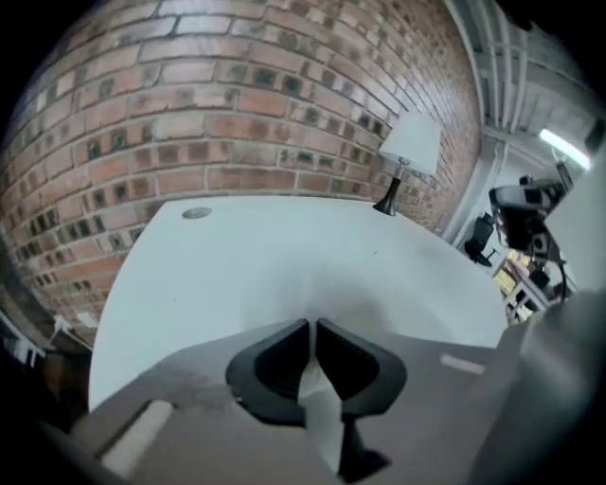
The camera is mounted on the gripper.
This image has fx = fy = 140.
Operator: Please report the distance between the lens and the point at [225, 151]. (Unit: centimetres) Tell me briefly.
Robot: Maybe 26.3 centimetres.
Operator: i need the depth for the table at [284, 246]
(Unit: centimetres) Tell me briefly.
Robot: Somewhere near 19.8 centimetres.
Operator: What's the range from the camera to the point at [394, 333] (centimetres)? Tell me briefly.
Robot: Looks like 12.1 centimetres.
Operator: Is it the point at [405, 283] or the point at [376, 141] that's farther from the camera? Tell me briefly.
Robot: the point at [376, 141]
Operator: Please report the distance between the lens and the point at [282, 176]. (Unit: centimetres) Answer in a sentence.
Robot: That's 36.8 centimetres.
Operator: How far do you reckon the point at [282, 176] is from the table at [284, 246] (centimetres)? Tell me briefly.
Robot: Close to 26.3 centimetres.
Operator: In this picture, how far from the camera is the point at [418, 183] (centimetres)? Answer in a sentence.
Robot: It's about 73.8 centimetres away.
Operator: how about the point at [221, 211], is it farther than 20 centimetres from the camera
Robot: Yes
